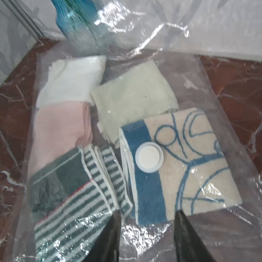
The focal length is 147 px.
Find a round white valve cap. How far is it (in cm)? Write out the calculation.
Location: (149, 157)
Edges: (135, 157), (163, 157)
Span in pixels = 163 − 135 = 28 px
Actual span ≈ 5.7 cm
Depth = focal length × actual span / span in pixels = 147 × 5.7 / 28 = 29.9 cm
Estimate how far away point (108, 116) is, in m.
0.390
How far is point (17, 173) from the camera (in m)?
0.390
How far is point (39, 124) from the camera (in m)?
0.407
